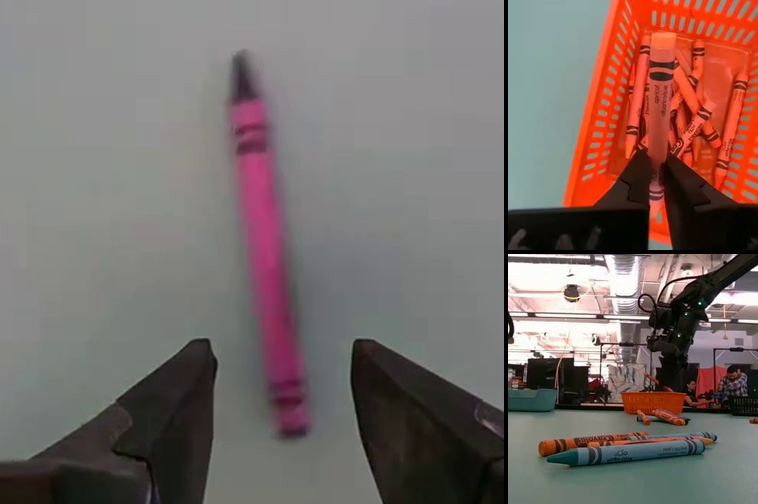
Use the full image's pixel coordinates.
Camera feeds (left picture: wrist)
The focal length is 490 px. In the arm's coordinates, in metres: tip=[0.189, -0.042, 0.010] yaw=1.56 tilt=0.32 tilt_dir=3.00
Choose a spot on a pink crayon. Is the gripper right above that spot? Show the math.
Pink crayon: pixel (264, 245)
Going straight down, the gripper lands at: (283, 364)
Gap right in the picture ≈ -0.005 m
Gap up in the picture ≈ 0.026 m
Picture right, in the arm's axes = (cos(yaw), sin(yaw)) = (cos(1.56), sin(1.56)) = (0.011, 1.000)
Picture up, in the arm's axes = (-sin(yaw), cos(yaw)) = (-1.000, 0.011)
Move = gap right · picture right + gap up · picture up = -0.005 · (0.011, 1.000) + 0.026 · (-1.000, 0.011) = (-0.026, -0.005) m
Target = tip + move = (0.189, -0.042) + (-0.026, -0.005) = (0.163, -0.047) m
Distance to move = √((-0.026)² + (-0.005)²) = 0.026 m
Lined up (within 0.02 m)? 0.026 ≥ 0.02, so no
